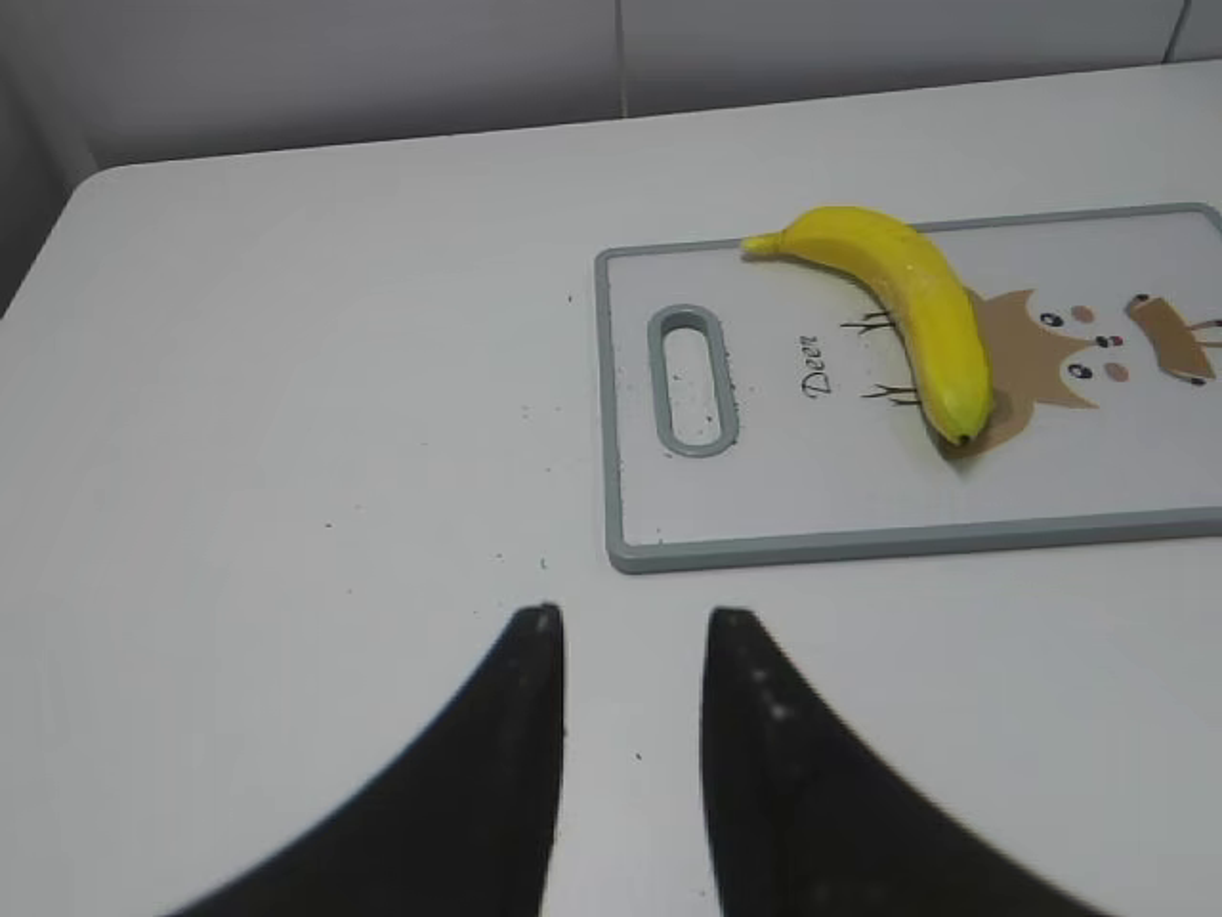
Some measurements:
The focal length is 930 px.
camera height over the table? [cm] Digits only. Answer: 34.6
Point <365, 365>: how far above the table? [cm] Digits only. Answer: 0.0
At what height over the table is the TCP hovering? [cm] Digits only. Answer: 23.6
